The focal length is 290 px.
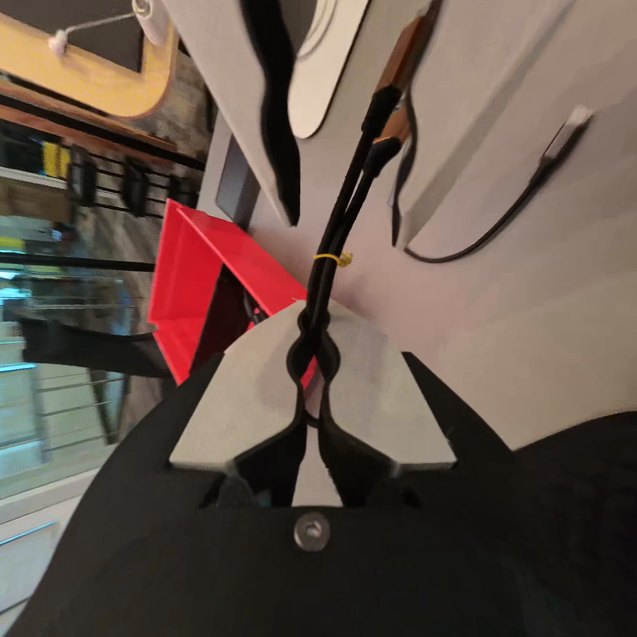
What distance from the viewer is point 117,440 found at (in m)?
4.230

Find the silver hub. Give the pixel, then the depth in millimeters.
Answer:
(570, 129), 191 millimeters

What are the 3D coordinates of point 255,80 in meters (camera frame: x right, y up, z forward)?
(-0.015, 0.055, 0.070)

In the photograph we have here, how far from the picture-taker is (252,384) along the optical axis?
82mm

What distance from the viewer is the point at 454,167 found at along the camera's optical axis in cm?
7.5

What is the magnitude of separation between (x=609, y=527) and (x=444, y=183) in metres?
0.236

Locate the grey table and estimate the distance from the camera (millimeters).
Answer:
[532, 318], 213 millimeters

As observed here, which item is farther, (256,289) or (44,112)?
(44,112)

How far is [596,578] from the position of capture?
7.07 inches

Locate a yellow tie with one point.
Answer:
(330, 258)

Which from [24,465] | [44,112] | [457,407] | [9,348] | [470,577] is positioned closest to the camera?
[470,577]

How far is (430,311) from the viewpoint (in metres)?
0.264

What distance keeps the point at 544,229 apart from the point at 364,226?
0.499 feet

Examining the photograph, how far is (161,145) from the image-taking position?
222.5 cm

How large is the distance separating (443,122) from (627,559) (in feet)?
0.863

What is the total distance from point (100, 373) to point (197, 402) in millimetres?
5332

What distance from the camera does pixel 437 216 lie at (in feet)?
0.842

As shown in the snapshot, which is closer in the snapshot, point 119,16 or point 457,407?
point 457,407

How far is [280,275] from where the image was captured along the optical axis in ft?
1.187

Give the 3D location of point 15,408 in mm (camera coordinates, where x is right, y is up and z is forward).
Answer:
(-4543, -1358, 4298)
